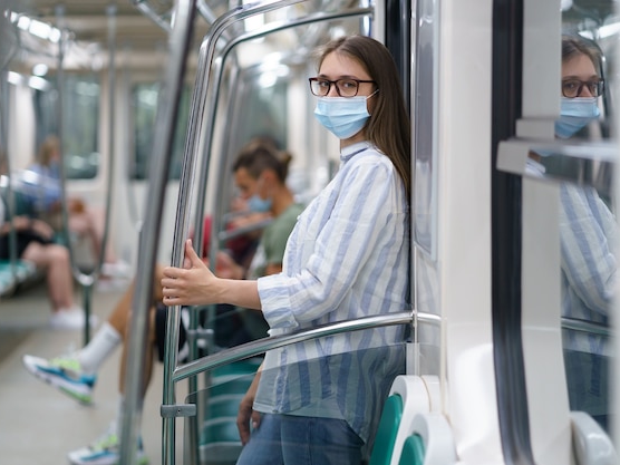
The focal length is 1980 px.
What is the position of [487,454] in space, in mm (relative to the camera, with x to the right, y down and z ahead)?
(267, 333, 2967)

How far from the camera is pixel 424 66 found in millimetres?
3361

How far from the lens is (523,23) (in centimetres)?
300

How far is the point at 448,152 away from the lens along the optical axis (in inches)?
121

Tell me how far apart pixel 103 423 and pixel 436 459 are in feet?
20.2

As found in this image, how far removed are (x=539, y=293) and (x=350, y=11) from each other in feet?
4.73

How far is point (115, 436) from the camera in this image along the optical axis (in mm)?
7769

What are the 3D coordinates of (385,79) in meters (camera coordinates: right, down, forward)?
(0.14, -0.29, 3.75)

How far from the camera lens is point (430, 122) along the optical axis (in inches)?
128

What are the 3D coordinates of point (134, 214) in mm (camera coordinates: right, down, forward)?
(-1503, -153, 16887)

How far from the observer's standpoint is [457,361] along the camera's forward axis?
3.11 meters

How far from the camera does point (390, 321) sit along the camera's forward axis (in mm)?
3627

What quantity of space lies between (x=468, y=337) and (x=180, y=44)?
1.15m

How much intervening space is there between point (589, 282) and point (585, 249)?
1.8 inches

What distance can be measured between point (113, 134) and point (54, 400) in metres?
2.91

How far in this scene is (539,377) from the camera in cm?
297

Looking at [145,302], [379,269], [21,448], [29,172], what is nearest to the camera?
[145,302]

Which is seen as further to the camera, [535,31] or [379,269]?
[379,269]

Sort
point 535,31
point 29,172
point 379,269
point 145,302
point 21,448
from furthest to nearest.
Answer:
point 29,172, point 21,448, point 379,269, point 535,31, point 145,302

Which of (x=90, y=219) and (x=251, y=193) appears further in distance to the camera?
(x=90, y=219)

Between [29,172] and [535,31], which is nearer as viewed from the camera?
[535,31]

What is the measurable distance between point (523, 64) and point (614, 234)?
30.9 inches

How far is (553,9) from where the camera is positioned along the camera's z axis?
112 inches
